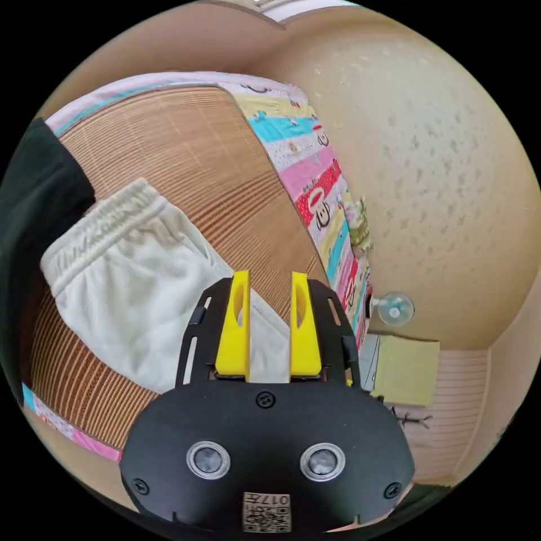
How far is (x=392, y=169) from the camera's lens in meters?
0.869

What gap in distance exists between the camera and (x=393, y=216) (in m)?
1.137

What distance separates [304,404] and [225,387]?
29mm

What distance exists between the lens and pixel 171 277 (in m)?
0.267

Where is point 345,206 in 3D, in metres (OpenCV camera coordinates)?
(0.564, -0.530, 1.087)

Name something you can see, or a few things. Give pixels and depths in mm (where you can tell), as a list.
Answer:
- white pants (146, 293): 232 mm
- woven bamboo mat (186, 164)
- dark garment (33, 226)

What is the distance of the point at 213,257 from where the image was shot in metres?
0.348

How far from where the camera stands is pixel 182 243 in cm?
29.7

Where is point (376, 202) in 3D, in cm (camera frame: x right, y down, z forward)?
(91.4, -64.7, 114.4)

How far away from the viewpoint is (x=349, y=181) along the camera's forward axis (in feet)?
3.730

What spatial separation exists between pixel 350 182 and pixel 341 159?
8.65 inches

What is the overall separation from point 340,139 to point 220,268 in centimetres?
136.4

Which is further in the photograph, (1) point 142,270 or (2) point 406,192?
(2) point 406,192

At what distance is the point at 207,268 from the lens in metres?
0.322

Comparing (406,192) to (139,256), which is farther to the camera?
(406,192)

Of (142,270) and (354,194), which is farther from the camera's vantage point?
(354,194)

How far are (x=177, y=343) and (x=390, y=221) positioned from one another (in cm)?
169.5

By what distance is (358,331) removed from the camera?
146.1 cm
